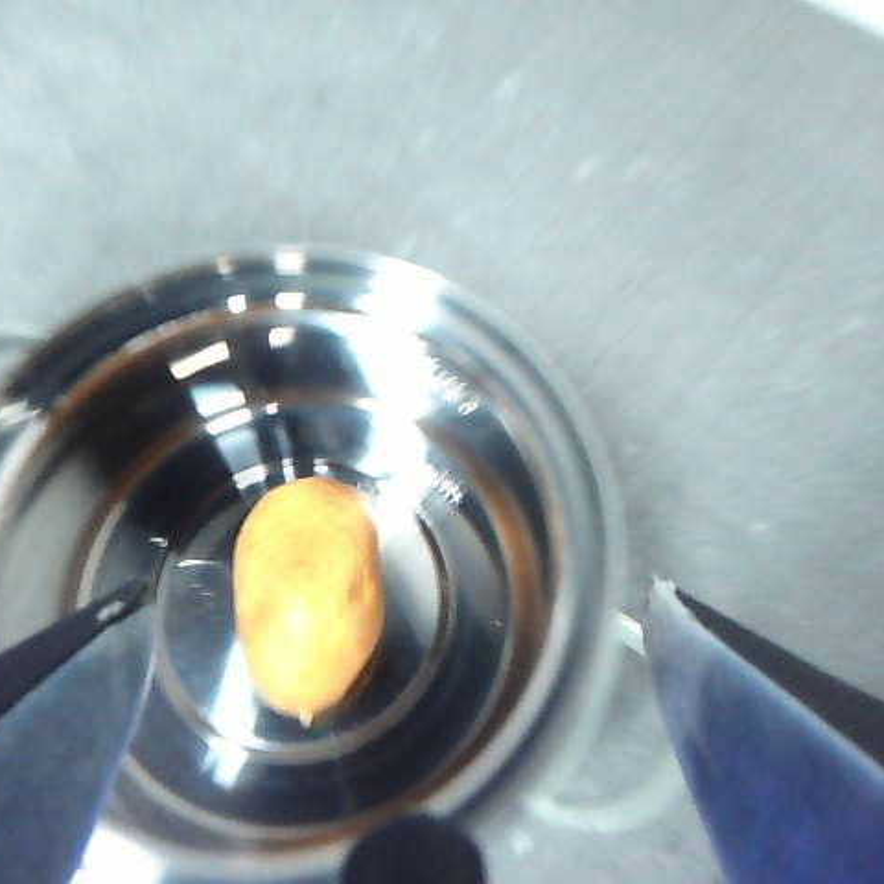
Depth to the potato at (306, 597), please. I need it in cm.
29.9 cm
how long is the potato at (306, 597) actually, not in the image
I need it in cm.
8.7 cm
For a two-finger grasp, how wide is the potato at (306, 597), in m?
0.057 m
